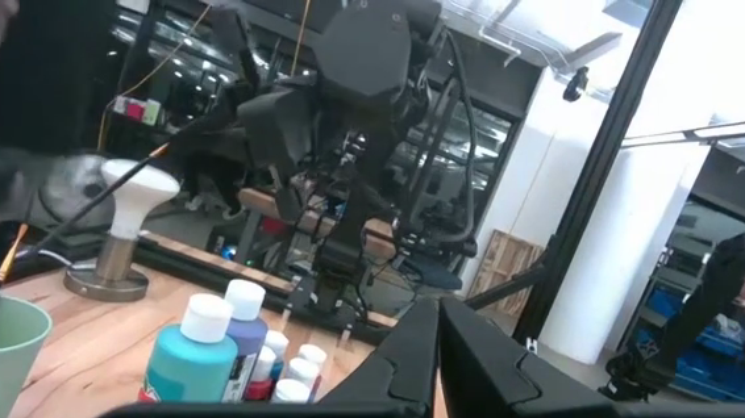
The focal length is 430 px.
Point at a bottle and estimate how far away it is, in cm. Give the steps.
Pixel: (195, 352)
Edge pixels: (155, 341), (232, 366)
Size in pixels = √((232 − 155)² + (366 − 341)²) = 81 px
Physical size ≈ 4.8 cm
Distance = focal length × physical size ÷ size in pixels = 430 × 4.8 ÷ 81 = 25.5 cm
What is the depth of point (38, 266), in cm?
55.5
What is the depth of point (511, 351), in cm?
7.4
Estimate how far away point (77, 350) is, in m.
0.436
